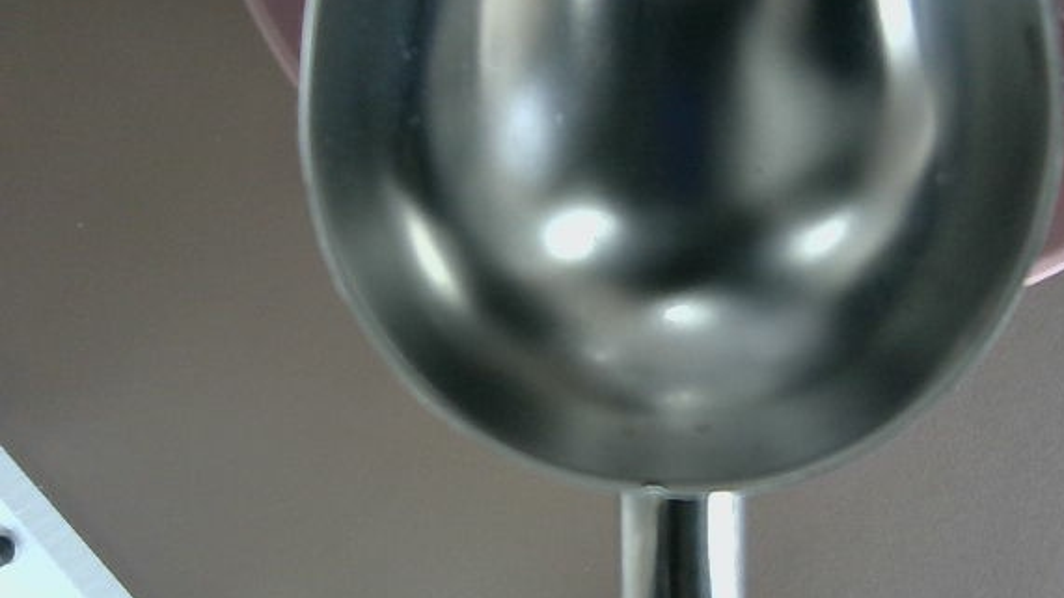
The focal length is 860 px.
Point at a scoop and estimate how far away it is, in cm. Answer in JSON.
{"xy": [681, 116], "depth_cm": 12.9}
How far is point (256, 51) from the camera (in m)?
0.252
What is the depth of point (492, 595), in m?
0.272
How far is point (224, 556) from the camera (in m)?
0.280
